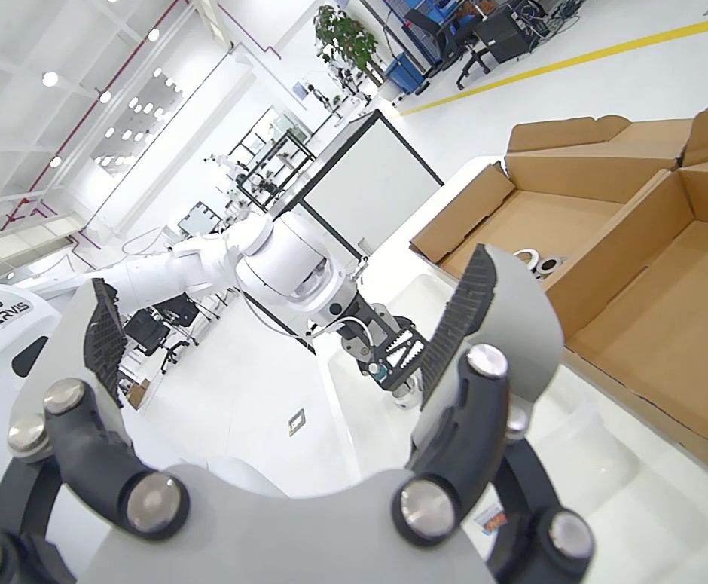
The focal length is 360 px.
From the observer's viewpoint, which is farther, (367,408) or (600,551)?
(367,408)

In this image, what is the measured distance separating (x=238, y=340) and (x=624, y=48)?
12.431ft

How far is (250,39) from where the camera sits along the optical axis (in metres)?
5.157

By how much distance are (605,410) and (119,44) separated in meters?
6.563

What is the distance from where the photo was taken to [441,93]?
4.106 meters

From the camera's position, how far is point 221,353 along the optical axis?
3.822m

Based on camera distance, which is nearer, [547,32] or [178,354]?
[547,32]

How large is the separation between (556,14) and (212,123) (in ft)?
15.125

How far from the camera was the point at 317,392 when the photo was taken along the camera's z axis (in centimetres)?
215.6

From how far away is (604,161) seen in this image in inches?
18.92

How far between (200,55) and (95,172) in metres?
2.545

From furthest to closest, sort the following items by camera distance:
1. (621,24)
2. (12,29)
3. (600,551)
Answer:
1. (12,29)
2. (621,24)
3. (600,551)

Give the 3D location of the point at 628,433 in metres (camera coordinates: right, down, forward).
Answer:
(0.226, 0.118, 0.331)

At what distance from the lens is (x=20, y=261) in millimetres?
4685

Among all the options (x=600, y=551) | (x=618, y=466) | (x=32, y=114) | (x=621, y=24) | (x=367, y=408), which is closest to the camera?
(x=600, y=551)

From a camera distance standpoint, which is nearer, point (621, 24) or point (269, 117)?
point (621, 24)

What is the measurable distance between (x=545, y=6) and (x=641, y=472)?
4.470 metres

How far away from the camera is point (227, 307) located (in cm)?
473.5

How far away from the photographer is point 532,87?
105.15 inches

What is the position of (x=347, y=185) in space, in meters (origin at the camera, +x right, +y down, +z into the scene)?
(-0.031, -0.328, 1.121)

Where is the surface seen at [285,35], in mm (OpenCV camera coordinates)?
(-1058, -3969, 5144)

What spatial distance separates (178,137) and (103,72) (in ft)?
4.575

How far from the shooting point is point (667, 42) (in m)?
1.818
